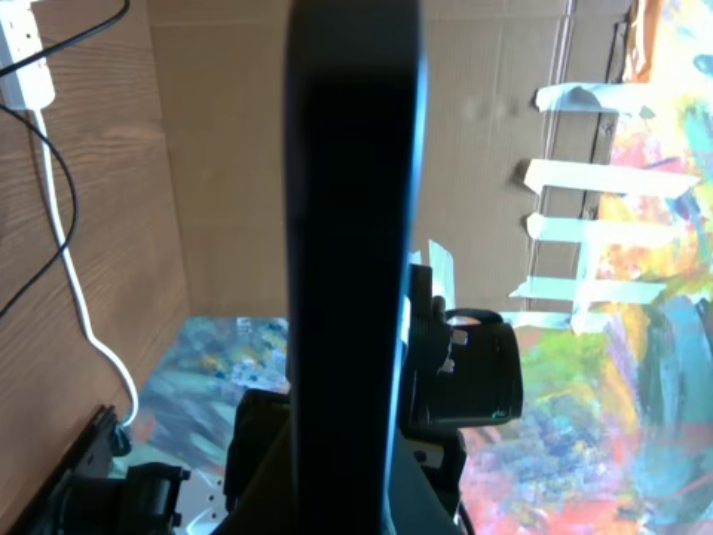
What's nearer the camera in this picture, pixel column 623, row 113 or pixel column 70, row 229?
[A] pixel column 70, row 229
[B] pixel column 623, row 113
A

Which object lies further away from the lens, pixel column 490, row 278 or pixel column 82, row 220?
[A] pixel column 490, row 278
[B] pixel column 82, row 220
A

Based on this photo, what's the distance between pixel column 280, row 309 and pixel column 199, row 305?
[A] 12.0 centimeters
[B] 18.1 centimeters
B

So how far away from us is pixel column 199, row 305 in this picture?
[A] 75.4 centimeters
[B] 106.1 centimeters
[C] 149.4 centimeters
B

